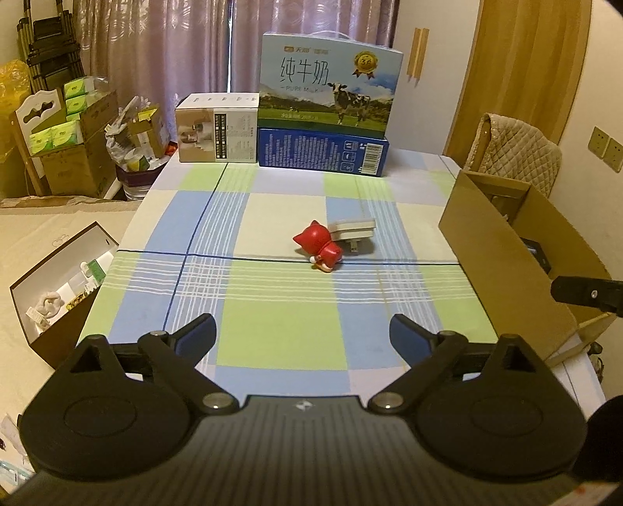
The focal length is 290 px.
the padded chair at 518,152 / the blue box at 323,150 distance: 65.1 cm.
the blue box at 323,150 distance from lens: 58.3 cm.
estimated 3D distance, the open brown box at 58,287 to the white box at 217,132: 61.1 cm.
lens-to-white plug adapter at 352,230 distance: 40.8 cm.
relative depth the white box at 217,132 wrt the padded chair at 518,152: -14.1 cm.
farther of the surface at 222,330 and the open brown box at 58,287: The open brown box at 58,287.
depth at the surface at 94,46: 105.9 cm.
